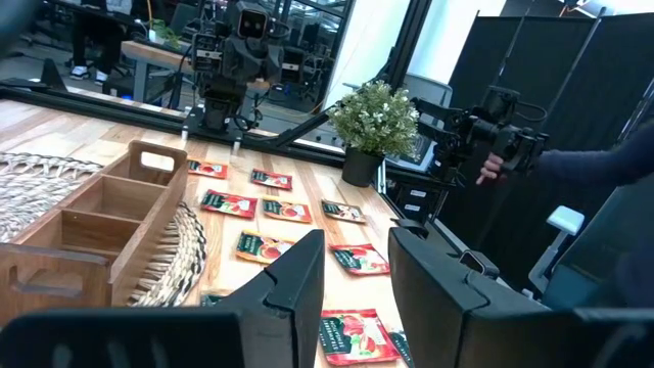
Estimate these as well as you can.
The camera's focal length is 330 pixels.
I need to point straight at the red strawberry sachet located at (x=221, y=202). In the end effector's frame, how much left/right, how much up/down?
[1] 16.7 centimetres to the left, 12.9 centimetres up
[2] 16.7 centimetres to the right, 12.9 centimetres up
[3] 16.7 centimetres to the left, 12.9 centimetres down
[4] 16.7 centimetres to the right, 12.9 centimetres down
[3]
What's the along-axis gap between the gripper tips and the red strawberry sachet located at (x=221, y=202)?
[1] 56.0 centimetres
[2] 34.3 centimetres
[2]
